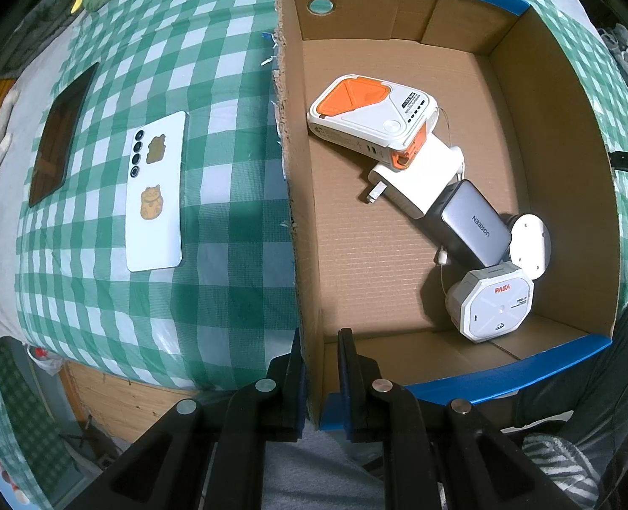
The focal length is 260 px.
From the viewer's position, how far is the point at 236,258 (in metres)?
0.205

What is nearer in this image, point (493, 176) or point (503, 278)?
point (503, 278)

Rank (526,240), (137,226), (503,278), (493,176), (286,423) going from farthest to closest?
1. (137,226)
2. (493,176)
3. (526,240)
4. (503,278)
5. (286,423)

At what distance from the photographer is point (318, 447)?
8.33 inches

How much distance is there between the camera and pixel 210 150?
8.22 inches

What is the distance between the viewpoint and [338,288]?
20.0 cm

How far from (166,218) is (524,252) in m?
0.315

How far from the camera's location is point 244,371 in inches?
7.99

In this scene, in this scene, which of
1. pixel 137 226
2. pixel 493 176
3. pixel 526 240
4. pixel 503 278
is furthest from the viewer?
pixel 137 226

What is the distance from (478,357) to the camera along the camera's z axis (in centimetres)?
13.4

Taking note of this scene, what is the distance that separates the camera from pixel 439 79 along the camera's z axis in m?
0.191

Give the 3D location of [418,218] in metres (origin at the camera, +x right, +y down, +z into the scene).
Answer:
(0.083, -0.030, 0.195)

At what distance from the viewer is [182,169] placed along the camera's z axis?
21.0cm

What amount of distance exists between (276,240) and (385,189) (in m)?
0.092

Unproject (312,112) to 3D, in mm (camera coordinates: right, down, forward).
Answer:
(-2, -107, 174)

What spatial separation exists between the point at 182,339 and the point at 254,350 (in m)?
0.072

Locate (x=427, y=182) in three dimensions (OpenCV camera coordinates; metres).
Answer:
(0.080, -0.053, 0.168)

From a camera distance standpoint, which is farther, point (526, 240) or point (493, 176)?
point (493, 176)

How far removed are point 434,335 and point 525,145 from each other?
0.213 meters

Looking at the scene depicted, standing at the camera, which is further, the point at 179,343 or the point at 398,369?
the point at 179,343

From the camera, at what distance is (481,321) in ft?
0.486

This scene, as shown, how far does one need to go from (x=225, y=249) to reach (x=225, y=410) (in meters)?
0.155
